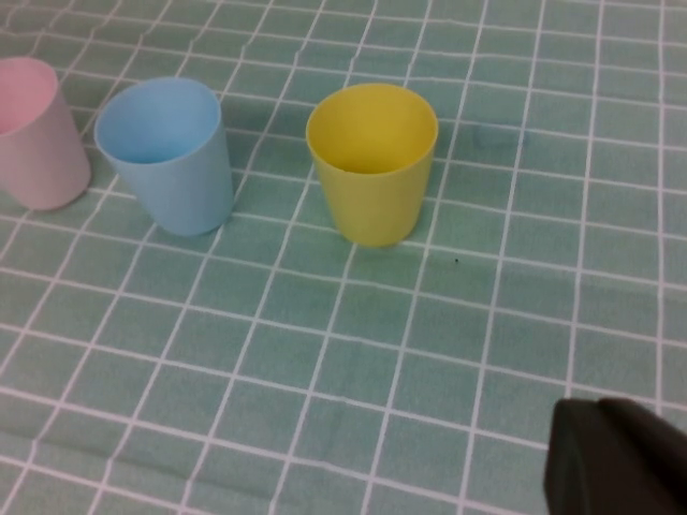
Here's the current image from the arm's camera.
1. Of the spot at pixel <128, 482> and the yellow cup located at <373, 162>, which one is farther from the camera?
the yellow cup located at <373, 162>
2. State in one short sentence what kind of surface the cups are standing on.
The cups are standing on a flat, green surface that looks like a tabletop or cloth.
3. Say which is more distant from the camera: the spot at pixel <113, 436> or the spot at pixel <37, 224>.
the spot at pixel <37, 224>
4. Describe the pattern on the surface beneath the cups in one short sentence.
It has a grid of pale lines forming squares on a muted green background.
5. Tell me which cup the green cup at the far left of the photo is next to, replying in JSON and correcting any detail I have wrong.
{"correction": "The cup at the far left is pink, not green.", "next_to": "blue cup"}
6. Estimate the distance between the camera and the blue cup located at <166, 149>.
approx. 17.8 inches
